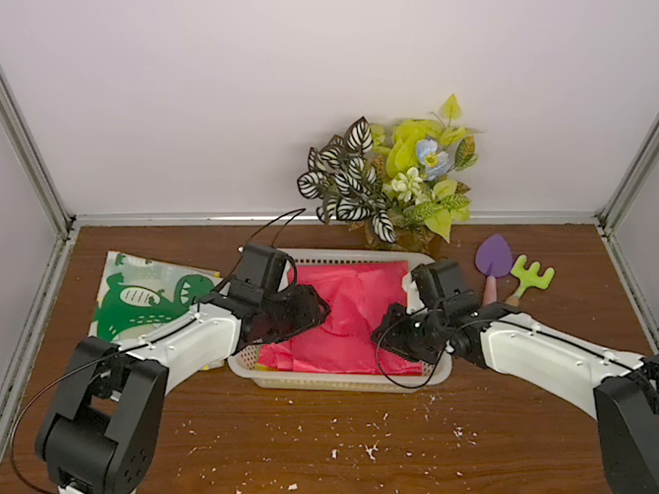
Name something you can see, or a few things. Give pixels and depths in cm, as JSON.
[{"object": "artificial potted plant", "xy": [402, 182], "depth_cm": 96.0}]
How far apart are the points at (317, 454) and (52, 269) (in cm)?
70.3
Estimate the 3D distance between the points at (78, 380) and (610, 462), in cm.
48.9
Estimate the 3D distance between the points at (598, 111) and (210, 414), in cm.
87.7
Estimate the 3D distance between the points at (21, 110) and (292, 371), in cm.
69.7
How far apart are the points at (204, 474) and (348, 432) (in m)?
0.236
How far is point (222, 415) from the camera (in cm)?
95.6
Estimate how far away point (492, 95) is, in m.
1.035
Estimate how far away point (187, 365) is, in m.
0.613
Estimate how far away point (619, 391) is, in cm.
49.7
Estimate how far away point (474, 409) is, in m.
0.960
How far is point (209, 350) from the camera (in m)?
0.661
